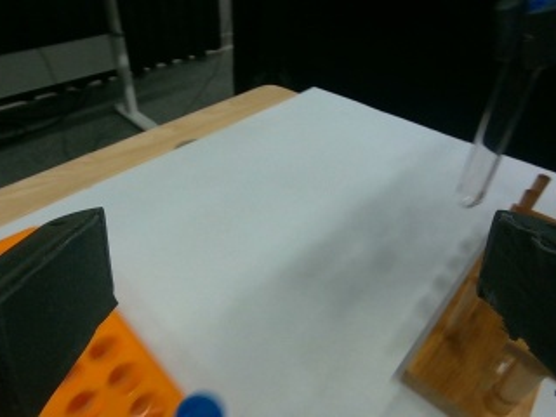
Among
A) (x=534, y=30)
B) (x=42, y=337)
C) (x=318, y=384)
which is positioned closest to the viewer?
(x=42, y=337)

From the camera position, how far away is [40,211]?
0.36 meters

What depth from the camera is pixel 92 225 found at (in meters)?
0.08

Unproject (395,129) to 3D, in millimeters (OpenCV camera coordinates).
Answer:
(163, -111, 536)

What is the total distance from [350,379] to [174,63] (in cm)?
250.8

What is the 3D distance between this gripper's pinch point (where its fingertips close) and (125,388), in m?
0.14

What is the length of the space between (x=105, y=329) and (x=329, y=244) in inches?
8.06

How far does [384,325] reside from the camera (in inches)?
11.34

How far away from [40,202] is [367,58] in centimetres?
94.9

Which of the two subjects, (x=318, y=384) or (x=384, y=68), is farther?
(x=384, y=68)

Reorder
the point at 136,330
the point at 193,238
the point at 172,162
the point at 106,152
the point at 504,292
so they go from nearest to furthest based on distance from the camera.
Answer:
the point at 504,292 → the point at 136,330 → the point at 193,238 → the point at 172,162 → the point at 106,152

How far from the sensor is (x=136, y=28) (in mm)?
2101

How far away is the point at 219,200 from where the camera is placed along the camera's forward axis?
392 mm

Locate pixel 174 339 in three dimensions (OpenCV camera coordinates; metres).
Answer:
(-0.075, 0.094, 0.267)

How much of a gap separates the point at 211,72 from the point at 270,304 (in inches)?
90.94

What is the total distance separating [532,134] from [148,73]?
2.12m

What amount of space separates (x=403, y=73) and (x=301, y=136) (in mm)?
628

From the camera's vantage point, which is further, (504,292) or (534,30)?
(534,30)

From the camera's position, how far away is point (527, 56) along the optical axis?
15.9 centimetres

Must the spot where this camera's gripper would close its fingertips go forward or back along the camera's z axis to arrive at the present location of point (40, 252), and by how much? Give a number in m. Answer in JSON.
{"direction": "back", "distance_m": 0.050}

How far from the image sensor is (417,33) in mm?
929

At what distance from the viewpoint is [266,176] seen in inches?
16.91

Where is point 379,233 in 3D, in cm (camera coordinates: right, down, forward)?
(9.7, 2.4, 36.7)

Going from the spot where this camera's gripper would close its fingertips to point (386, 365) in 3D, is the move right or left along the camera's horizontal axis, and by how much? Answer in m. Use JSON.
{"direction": "right", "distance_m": 0.071}

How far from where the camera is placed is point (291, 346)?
26.9 centimetres

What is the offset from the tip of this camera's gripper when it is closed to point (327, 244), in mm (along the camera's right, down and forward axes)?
(41, 25, 238)

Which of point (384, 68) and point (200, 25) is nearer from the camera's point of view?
point (384, 68)
